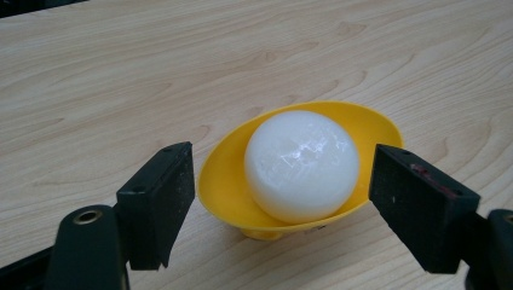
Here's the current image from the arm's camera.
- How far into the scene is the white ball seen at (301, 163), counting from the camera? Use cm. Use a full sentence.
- From where the picture was taken, the white ball seen at (301, 163) is about 14 cm away.
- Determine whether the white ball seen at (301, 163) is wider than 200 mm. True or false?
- false
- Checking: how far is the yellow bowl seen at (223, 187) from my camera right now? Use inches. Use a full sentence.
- The yellow bowl seen at (223, 187) sits 6 in from the camera.
